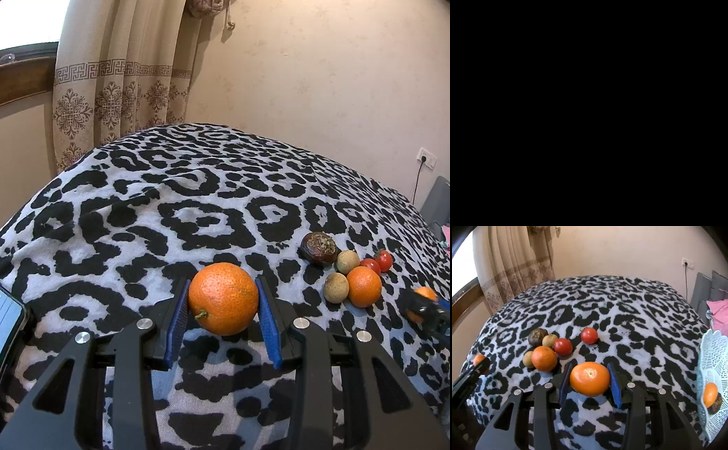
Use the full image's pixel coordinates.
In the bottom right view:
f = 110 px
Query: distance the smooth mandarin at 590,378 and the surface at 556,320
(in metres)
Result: 0.169
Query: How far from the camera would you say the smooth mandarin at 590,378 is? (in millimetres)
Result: 92
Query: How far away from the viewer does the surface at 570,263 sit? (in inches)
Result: 36.9
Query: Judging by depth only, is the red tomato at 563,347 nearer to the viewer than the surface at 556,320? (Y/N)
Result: Y
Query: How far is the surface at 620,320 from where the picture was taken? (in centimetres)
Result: 20.0
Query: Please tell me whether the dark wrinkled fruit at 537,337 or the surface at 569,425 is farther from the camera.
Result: dark wrinkled fruit at 537,337
